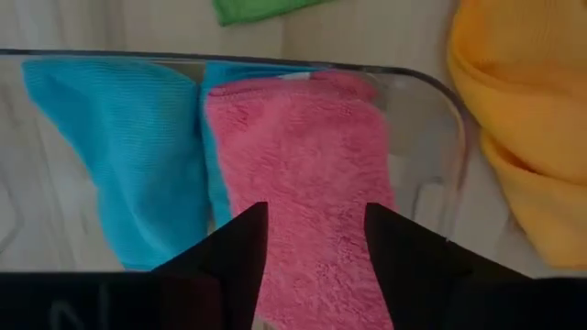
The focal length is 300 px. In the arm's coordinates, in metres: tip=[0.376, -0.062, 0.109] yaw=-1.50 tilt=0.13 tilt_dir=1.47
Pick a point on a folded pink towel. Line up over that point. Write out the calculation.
Folded pink towel: pixel (307, 174)
Where the gripper would land: (326, 188)
Error right in the picture ~ -0.010 m
Error up in the picture ~ 0.005 m
Picture right, in the arm's axes = (cos(yaw), sin(yaw)) = (cos(-1.50), sin(-1.50)) = (0.071, -0.997)
Picture up, in the arm's axes = (-sin(yaw), cos(yaw)) = (0.997, 0.071)
Move = error right * picture right + error up * picture up = -0.010 * (0.071, -0.997) + 0.005 * (0.997, 0.071) = (0.004, 0.010) m
New position = tip + move = (0.376, -0.062) + (0.004, 0.010) = (0.380, -0.052) m
Length of the move = sqrt(0.004**2 + 0.010**2) = 0.011 m
Lined up before the move (within 0.02 m)? 0.011 < 0.02, so yes
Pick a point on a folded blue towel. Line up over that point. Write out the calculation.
Folded blue towel: pixel (120, 137)
Where the gripper would land: (326, 188)
Error right in the picture ~ -0.122 m
Error up in the picture ~ 0.015 m
Picture right, in the arm's axes = (cos(yaw), sin(yaw)) = (cos(-1.50), sin(-1.50)) = (0.071, -0.997)
Picture up, in the arm's axes = (-sin(yaw), cos(yaw)) = (0.997, 0.071)
Move = error right * picture right + error up * picture up = -0.122 * (0.071, -0.997) + 0.015 * (0.997, 0.071) = (0.006, 0.123) m
New position = tip + move = (0.376, -0.062) + (0.006, 0.123) = (0.382, 0.061) m
Length of the move = sqrt(0.006**2 + 0.123**2) = 0.123 m
Lined up before the move (within 0.02 m)? 0.123 >= 0.02, so no
